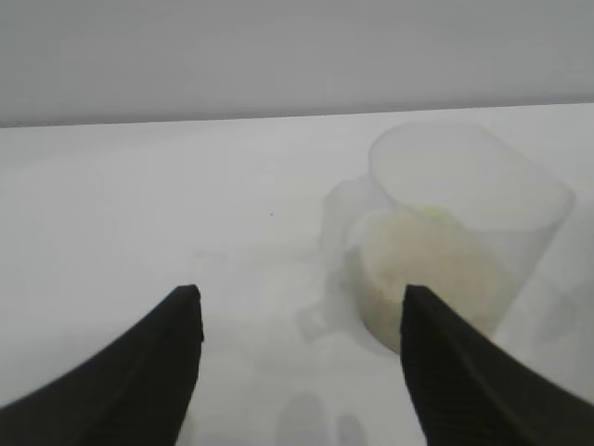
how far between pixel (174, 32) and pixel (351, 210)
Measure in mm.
I get 167 mm.

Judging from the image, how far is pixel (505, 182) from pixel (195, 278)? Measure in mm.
That's roughly 201 mm.

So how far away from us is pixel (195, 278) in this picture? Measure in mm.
About 228 mm from the camera.

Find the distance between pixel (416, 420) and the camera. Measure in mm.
Its depth is about 178 mm.

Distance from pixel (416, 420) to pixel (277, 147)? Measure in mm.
Around 197 mm.

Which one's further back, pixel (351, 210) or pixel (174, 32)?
Pixel (174, 32) is further.

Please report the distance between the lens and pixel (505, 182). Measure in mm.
304 mm from the camera.

